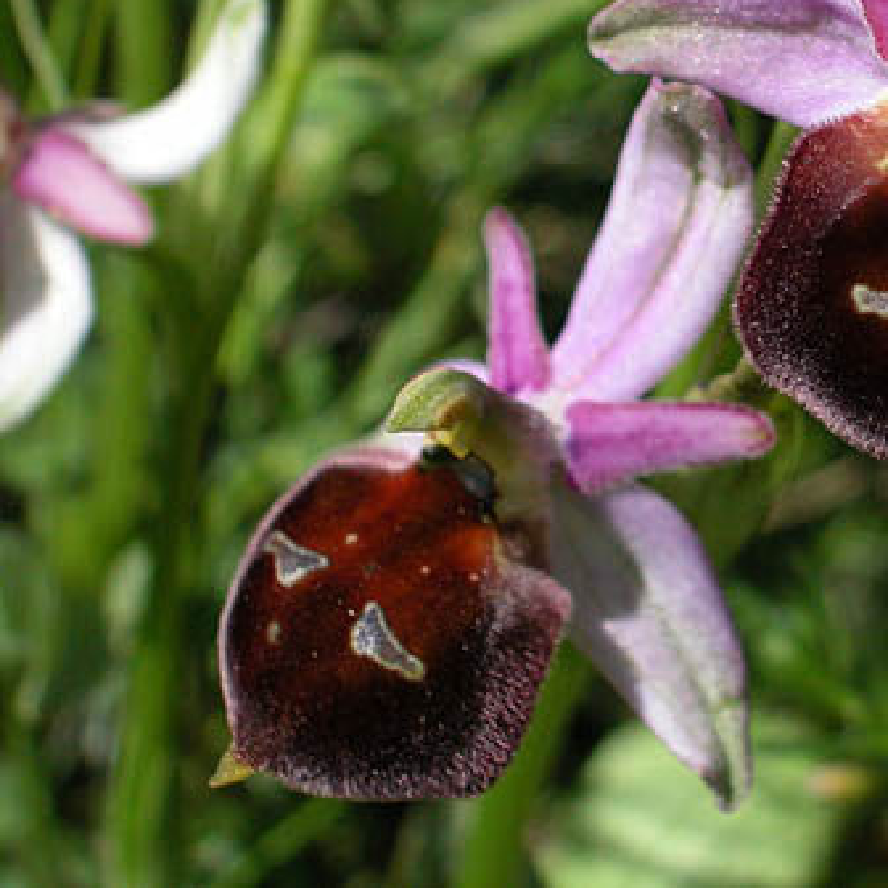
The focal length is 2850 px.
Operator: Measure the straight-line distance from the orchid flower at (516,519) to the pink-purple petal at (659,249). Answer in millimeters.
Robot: approx 11 mm
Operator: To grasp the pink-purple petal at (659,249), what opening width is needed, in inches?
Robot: About 0.2 in.
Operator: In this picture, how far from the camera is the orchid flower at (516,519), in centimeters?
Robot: Close to 10.3 cm.
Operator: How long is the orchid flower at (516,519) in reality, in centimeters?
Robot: My estimate is 2.7 cm.
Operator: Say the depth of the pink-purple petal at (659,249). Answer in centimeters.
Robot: 10.3 cm.
